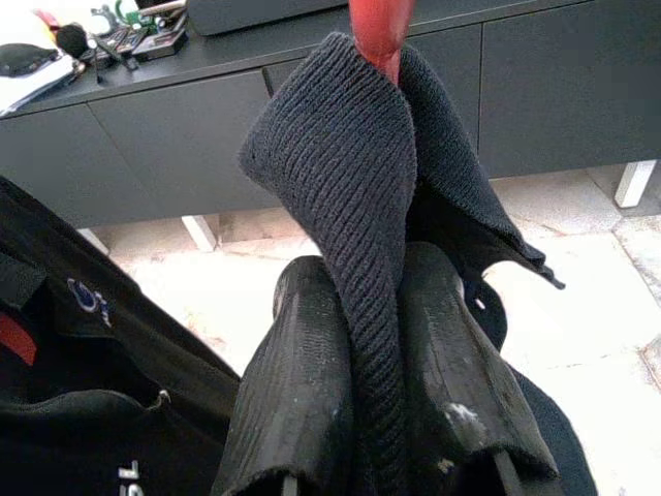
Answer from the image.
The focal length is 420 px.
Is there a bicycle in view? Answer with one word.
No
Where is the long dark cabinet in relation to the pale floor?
Standing on the floor
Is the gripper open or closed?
The gripper is closed on a dark ribbed cloth.
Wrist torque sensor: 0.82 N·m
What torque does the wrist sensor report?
The wrist sensor reports a torque of 0.82 N·m.
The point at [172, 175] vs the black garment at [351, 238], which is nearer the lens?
black garment at [351, 238]
